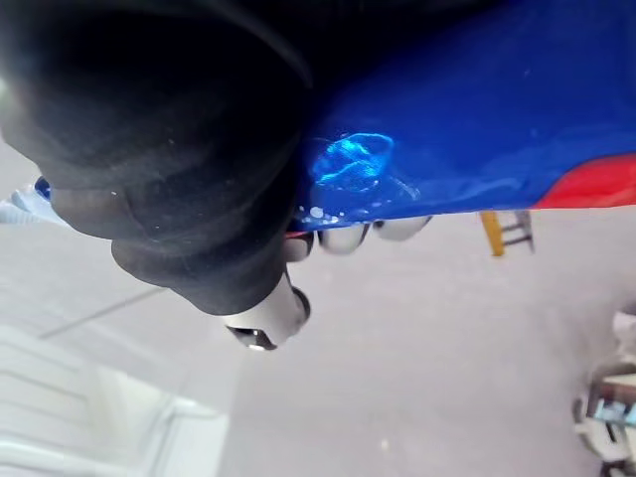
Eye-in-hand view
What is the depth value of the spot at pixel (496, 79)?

I'd say 0.060 m.

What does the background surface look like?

It's a plain, pale greyish surface, out of focus.

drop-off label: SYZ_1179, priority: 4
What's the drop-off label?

SYZ_1179

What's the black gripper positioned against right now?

It's up against a shiny packaged item, which extends off to the right edge of the view.

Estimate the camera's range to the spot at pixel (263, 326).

0.100 m or so.

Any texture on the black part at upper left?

Yes, it has rounded ridges or folds, like a bellows.

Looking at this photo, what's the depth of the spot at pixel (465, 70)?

Roughly 0.061 m.

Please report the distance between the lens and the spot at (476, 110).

Approximately 0.064 m.

